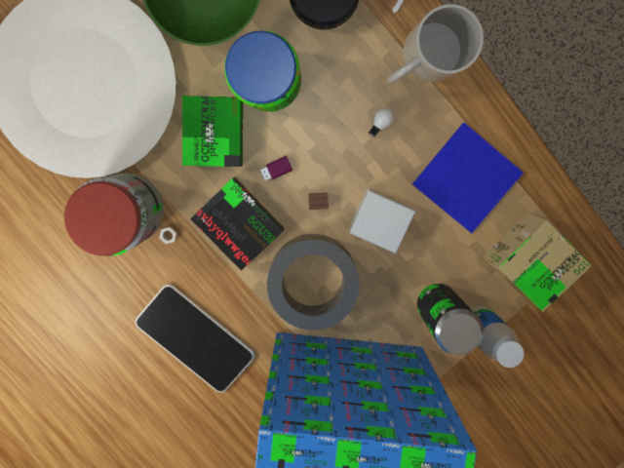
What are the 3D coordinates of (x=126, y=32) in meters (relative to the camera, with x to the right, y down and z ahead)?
(-0.223, -0.241, 0.781)

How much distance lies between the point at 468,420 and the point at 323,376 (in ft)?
0.89

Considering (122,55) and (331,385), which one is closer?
(331,385)

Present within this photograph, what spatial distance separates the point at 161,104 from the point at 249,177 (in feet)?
0.45

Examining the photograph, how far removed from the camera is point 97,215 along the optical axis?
70.9 cm

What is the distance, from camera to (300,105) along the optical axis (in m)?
0.80

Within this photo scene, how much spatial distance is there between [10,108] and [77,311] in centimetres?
26.6

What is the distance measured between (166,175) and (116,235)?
131 mm

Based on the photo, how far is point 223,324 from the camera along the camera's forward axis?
2.774 ft

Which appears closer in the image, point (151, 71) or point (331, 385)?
point (331, 385)

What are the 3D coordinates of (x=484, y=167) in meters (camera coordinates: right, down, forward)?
(0.214, -0.083, 0.810)

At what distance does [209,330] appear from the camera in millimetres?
838

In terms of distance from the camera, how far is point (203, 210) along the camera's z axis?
2.603ft

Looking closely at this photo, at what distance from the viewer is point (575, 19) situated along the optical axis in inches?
57.76

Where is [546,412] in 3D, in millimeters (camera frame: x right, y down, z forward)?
(311, 237, 864)

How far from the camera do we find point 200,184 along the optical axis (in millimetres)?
817

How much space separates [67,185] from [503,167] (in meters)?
0.55

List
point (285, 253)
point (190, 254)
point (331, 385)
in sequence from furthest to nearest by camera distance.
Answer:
point (190, 254), point (285, 253), point (331, 385)

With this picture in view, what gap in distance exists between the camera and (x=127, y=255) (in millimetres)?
832

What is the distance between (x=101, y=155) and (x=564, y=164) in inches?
43.63

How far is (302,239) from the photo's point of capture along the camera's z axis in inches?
31.13

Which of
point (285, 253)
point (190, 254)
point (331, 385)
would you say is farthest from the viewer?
point (190, 254)
